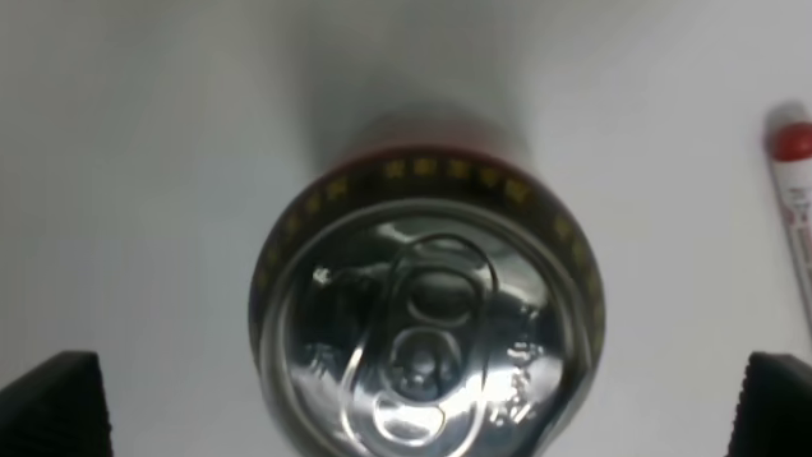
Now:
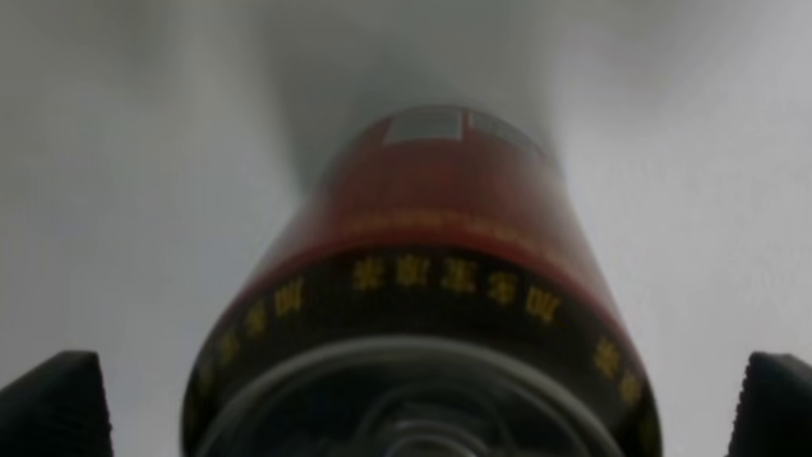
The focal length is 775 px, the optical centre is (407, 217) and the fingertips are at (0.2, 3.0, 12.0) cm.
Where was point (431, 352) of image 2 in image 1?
[441, 214]
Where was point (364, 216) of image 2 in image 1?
[387, 143]
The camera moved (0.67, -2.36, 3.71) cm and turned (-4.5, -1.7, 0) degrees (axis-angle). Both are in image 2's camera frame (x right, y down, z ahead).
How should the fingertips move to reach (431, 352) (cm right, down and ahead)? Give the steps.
Same point in image 1: (441, 214)
Lens distortion: small
With the camera's turn undone = (441, 214) rotated by (4.5, 1.7, 0) degrees = (464, 153)
Parallax in y = 153 - 352 = -199 px
Pixels from centre = 153 - 217 = -64 px
Depth = (focal length × move down - pixels from centre × move ahead) / parallax = (775 × (-2.36) - (-64) × 3.71) / (-199) = (-1829 - (-237.44)) / (-199) = -1591.56 / (-199) = 8.0 cm
Right of the camera = (x - centre x) × depth / focal length = (431 - 407) × 8.0 / 775 = 0.2 cm
Down from the camera = (y - centre y) × depth / focal length = (352 - 217) × 8.0 / 775 = 1.4 cm
From the fingertips = (right, down, depth) - fingertips = (0.2, 1.4, 8.0) - (0.2, 3.0, 12.0) = (0.0, -1.6, -4.0) cm
Would closing now pinch that exact spot? no
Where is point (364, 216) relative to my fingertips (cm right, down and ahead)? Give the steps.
Same point in image 1: (387, 143)
Lens distortion: small
With the camera's turn undone = (387, 143) rotated by (4.5, 1.7, 0) degrees = (410, 81)
Parallax in y = 81 - 216 = -135 px
Pixels from centre = 81 - 217 = -136 px
Depth = (focal length × move down - pixels from centre × move ahead) / parallax = (775 × (-2.36) - (-136) × 3.71) / (-135) = (-1829 - (-504.56)) / (-135) = -1324.44 / (-135) = 9.8 cm
Right of the camera = (x - centre x) × depth / focal length = (364 - 407) × 9.8 / 775 = -0.5 cm
Down from the camera = (y - centre y) × depth / focal length = (216 - 217) × 9.8 / 775 = 0.0 cm
From the fingertips = (right, down, depth) - fingertips = (-0.5, 0.0, 9.8) - (0.2, 3.0, 12.0) = (-0.7, -3.0, -2.2) cm
Would closing now pinch that exact spot? no
